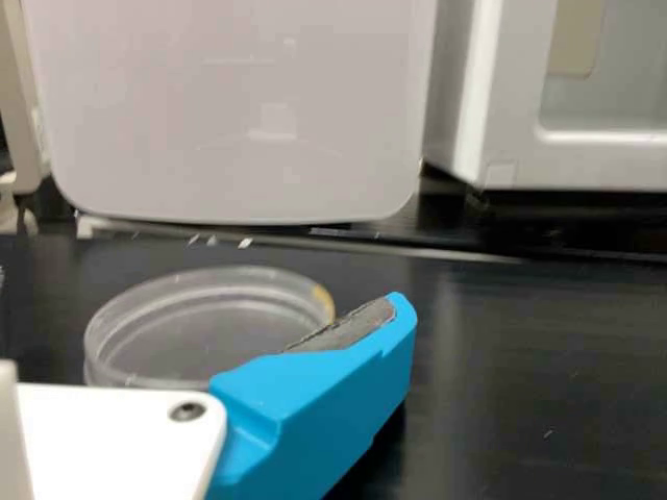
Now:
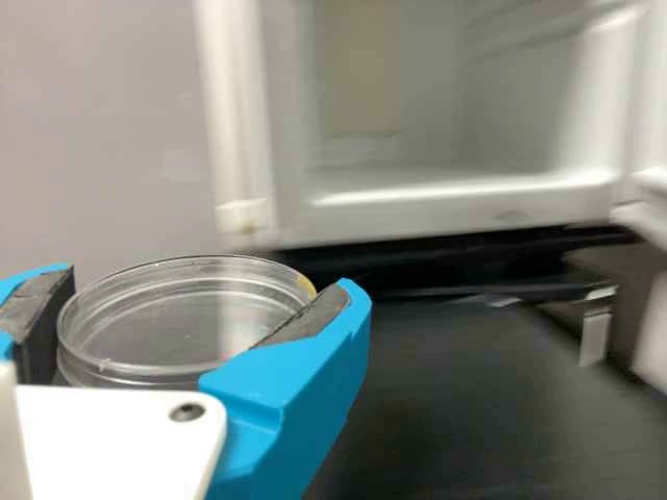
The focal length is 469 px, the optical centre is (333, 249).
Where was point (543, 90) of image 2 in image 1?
out of view
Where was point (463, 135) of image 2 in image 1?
out of view
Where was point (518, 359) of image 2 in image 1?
out of view
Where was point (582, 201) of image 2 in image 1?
out of view
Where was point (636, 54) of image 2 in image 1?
out of view
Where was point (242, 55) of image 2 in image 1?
out of view
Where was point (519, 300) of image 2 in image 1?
out of view
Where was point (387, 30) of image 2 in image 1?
out of view
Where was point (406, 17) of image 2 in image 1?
out of view
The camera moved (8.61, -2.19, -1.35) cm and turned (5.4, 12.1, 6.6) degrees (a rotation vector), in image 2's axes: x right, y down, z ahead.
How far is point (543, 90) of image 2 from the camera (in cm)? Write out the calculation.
Same point in image 1: out of view, so can't triangulate
Depth ~ 45.2 cm
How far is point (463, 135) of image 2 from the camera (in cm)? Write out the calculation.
Same point in image 1: out of view, so can't triangulate
Depth ~ 60.3 cm
